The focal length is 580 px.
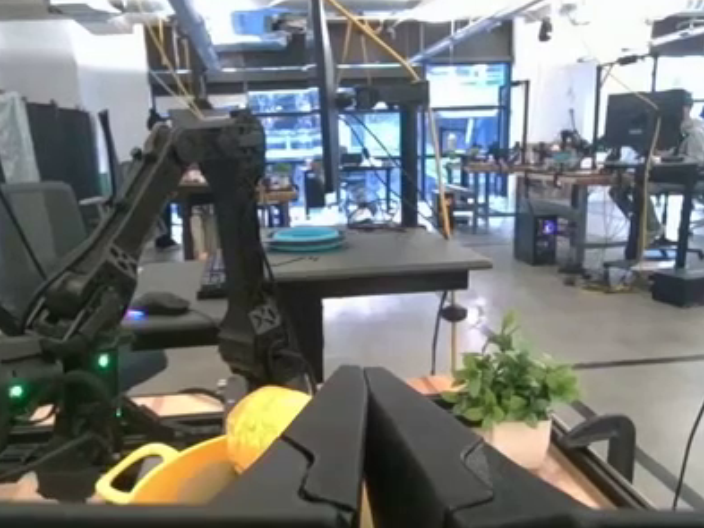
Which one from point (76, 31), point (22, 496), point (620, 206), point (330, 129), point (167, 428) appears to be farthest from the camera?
point (76, 31)

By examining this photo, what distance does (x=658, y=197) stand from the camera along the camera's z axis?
4439 mm

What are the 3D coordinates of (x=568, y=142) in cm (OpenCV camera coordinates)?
(186.3, -104.6, 517.4)

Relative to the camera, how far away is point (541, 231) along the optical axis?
509.4 centimetres

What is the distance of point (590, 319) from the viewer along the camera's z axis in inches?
148.13

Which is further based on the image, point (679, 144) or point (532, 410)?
point (679, 144)

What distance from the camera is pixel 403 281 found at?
114.6 centimetres

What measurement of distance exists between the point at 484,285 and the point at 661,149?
151.9 centimetres

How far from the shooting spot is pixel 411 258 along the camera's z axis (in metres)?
1.212

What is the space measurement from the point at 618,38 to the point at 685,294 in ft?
8.621

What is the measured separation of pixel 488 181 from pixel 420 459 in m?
5.754

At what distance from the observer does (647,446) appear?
2294mm

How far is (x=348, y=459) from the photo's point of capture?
6.8 cm

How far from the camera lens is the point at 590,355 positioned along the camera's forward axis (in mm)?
3212

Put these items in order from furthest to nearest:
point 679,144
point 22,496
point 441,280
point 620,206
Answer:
point 620,206 → point 679,144 → point 441,280 → point 22,496

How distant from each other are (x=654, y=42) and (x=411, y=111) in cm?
482.6

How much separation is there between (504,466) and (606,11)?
6.100 meters

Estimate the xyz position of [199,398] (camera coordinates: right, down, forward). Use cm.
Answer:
(-23.8, 21.0, 88.8)

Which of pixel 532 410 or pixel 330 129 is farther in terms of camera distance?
pixel 330 129

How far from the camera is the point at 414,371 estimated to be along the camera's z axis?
300.5 cm

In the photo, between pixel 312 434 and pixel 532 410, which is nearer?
pixel 312 434

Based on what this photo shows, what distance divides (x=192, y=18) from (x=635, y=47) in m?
3.857

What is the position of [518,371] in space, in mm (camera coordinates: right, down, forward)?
(187, 122, 664)
